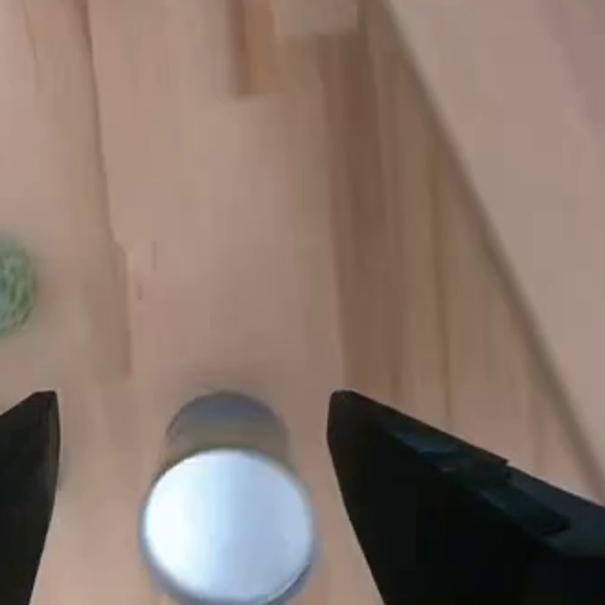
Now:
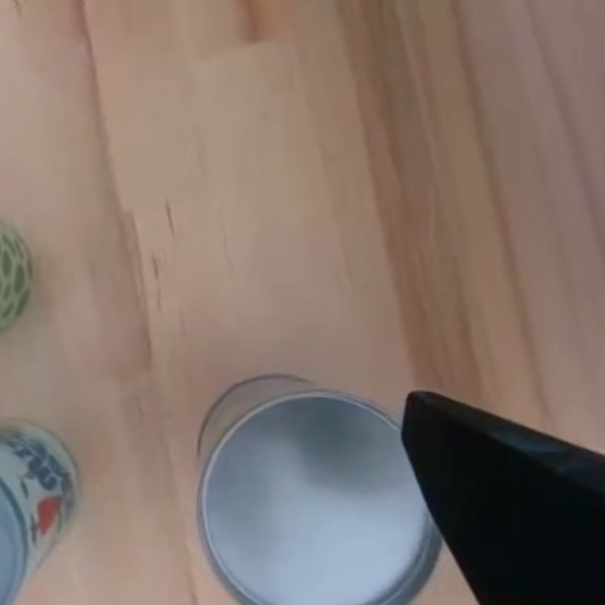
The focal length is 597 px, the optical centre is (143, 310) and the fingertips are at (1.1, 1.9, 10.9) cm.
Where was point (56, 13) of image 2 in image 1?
[66, 64]
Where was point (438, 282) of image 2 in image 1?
[379, 318]
